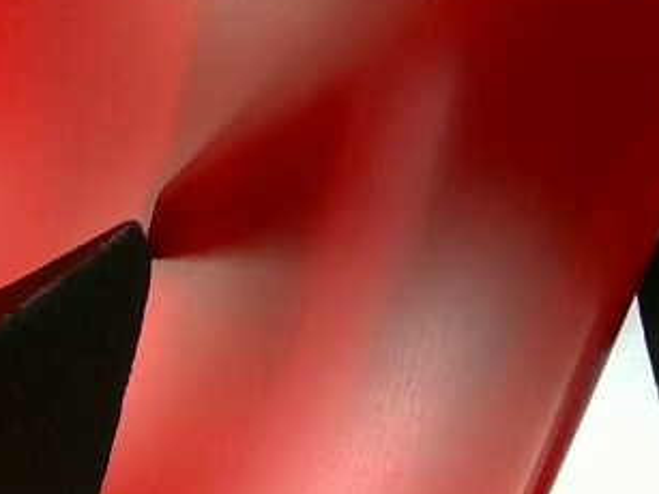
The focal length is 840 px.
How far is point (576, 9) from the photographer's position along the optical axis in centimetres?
11.0

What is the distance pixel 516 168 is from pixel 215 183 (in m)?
0.051

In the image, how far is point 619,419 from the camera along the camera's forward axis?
0.214m

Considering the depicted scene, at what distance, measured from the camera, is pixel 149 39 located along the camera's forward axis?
0.136 meters

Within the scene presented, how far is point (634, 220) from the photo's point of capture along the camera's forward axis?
12.3 cm

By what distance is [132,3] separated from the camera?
133 mm

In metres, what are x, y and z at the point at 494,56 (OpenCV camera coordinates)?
(0.024, -0.027, 0.117)

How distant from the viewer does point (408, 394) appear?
15.2 centimetres

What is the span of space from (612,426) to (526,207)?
111 millimetres

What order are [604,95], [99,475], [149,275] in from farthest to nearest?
1. [149,275]
2. [99,475]
3. [604,95]

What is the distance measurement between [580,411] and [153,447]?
3.39 inches

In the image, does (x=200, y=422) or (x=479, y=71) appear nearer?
(x=479, y=71)

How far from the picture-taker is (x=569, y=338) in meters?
0.136

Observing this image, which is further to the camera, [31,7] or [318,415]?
[318,415]

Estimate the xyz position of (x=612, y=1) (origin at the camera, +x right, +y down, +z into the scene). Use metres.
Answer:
(0.038, -0.033, 0.108)

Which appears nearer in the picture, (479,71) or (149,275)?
(479,71)

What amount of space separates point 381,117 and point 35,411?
6.2 cm

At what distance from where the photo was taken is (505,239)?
0.131m

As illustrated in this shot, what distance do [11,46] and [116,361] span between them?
0.185 feet

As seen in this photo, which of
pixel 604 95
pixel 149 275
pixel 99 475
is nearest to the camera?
pixel 604 95

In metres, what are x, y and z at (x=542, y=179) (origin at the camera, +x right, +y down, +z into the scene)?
(0.032, -0.010, 0.124)

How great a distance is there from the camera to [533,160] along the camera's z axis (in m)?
0.123
